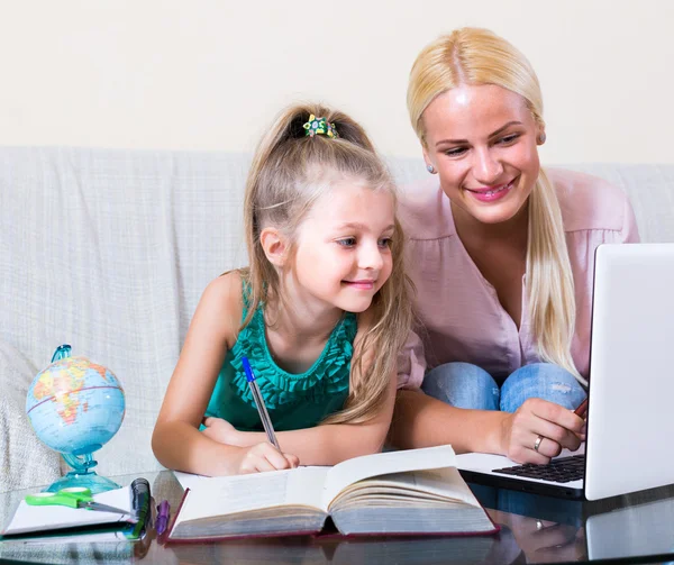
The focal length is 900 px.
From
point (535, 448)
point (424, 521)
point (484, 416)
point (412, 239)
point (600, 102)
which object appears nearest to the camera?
point (424, 521)

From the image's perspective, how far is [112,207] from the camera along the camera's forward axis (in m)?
1.83

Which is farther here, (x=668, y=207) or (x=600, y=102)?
(x=600, y=102)

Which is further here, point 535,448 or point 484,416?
point 484,416

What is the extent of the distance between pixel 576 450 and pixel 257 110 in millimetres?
1462

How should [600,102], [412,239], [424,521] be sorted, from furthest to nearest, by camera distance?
[600,102] → [412,239] → [424,521]

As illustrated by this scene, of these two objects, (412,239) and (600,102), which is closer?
(412,239)

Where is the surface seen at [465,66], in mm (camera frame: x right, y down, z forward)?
(213, -357, 1491)

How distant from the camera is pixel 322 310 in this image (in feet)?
4.75

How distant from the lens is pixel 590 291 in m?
1.71

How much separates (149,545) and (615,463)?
45 centimetres

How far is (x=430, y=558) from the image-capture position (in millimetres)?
729

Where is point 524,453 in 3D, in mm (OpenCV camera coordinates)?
(238, 217, 1147)

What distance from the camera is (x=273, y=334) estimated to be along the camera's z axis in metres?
1.49

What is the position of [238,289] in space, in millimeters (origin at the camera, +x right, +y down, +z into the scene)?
(-159, 11, 1456)

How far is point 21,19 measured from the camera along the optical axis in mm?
2254

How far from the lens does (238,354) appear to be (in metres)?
1.44

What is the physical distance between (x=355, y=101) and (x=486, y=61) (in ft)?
3.12

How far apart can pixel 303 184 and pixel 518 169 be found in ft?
1.24

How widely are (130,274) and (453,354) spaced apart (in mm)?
660

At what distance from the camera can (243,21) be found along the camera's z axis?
92.9 inches

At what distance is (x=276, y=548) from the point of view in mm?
771

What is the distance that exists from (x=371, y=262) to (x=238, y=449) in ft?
1.07
